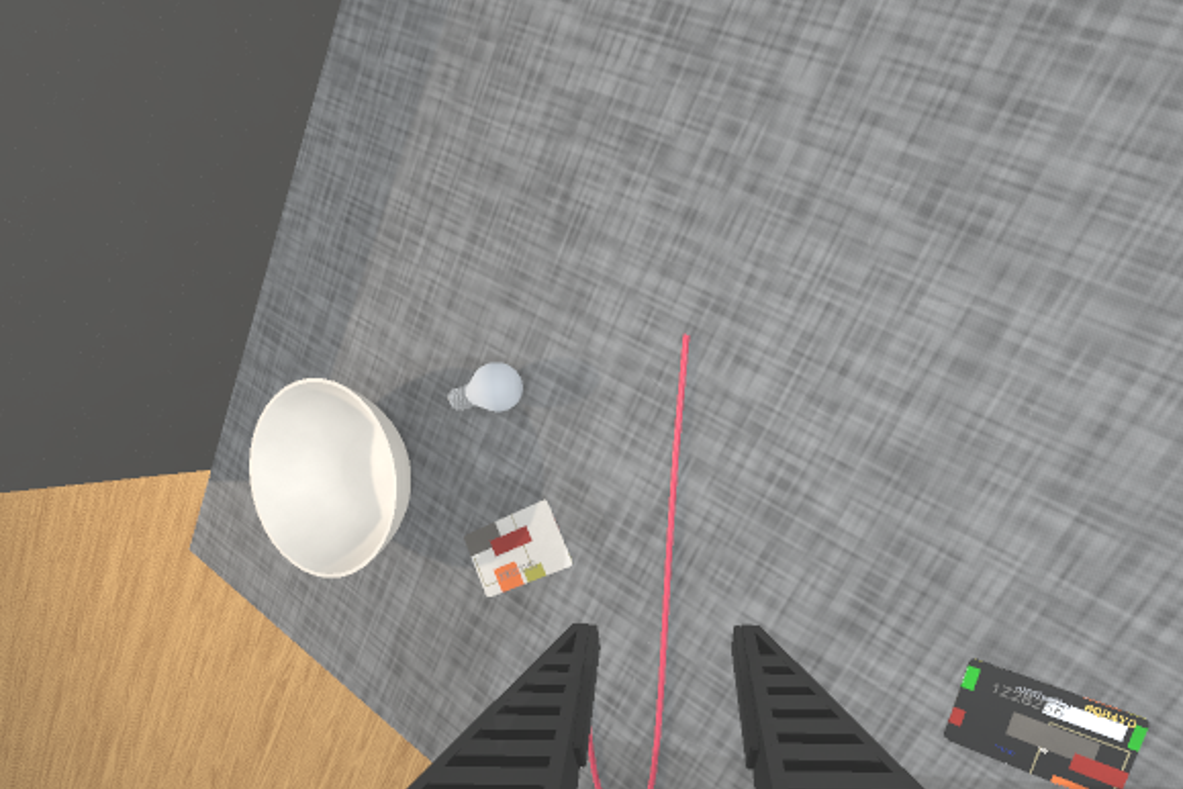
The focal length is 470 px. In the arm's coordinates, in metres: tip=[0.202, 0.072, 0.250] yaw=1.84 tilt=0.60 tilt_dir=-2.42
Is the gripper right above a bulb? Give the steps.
Bulb: pixel (489, 389)
Where the gripper would land if it went straight down: (754, 490)
Error right in the picture ≈ -0.178 m
Error up in the picture ≈ 0.068 m
Picture right, in the arm's axes = (cos(yaw), sin(yaw)) = (cos(1.84), sin(1.84)) = (-0.266, 0.964)
Picture up, in the arm's axes = (-sin(yaw), cos(yaw)) = (-0.964, -0.266)
Move = error right · picture right + error up · picture up = -0.178 · (-0.266, 0.964) + 0.068 · (-0.964, -0.266) = (-0.018, -0.190) m
Goal = tip + move = (0.202, 0.072) + (-0.018, -0.190) = (0.184, -0.118) m
Distance to move = √((-0.018)² + (-0.190)²) = 0.191 m
Lined up (within 0.02 m)? 0.191 ≥ 0.02, so no
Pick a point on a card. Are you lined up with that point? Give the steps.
Card: pixel (517, 548)
Where the gripper would land if it went straight down: (754, 490)
Error right in the picture ≈ -0.182 m
Error up in the picture ≈ -0.056 m
Picture right, in the arm's axes = (cos(yaw), sin(yaw)) = (cos(1.84), sin(1.84)) = (-0.266, 0.964)
Picture up, in the arm's axes = (-sin(yaw), cos(yaw)) = (-0.964, -0.266)
Move = error right · picture right + error up · picture up = -0.182 · (-0.266, 0.964) + (-0.056) · (-0.964, -0.266) = (0.102, -0.161) m
Goal = tip + move = (0.202, 0.072) + (0.102, -0.161) = (0.304, -0.089) m
Distance to move = √(0.102² + (-0.161)²) = 0.191 m
Lined up (within 0.02 m)? 0.191 ≥ 0.02, so no
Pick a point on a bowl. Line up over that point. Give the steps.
Bowl: pixel (327, 477)
Where the gripper would land if it went straight down: (754, 490)
Error right in the picture ≈ -0.373 m
Error up in the picture ≈ -0.007 m (measured parallel to the ground, though from here the point appears above the landing spot)
Picture right, in the arm's axes = (cos(yaw), sin(yaw)) = (cos(1.84), sin(1.84)) = (-0.266, 0.964)
Picture up, in the arm's axes = (-sin(yaw), cos(yaw)) = (-0.964, -0.266)
Move = error right · picture right + error up · picture up = -0.373 · (-0.266, 0.964) + (-0.007) · (-0.964, -0.266) = (0.106, -0.358) m
Goal = tip + move = (0.202, 0.072) + (0.106, -0.358) = (0.308, -0.286) m
Distance to move = √(0.106² + (-0.358)²) = 0.373 m
Lined up before moving (within 0.02 m)? 0.373 ≥ 0.02, so no
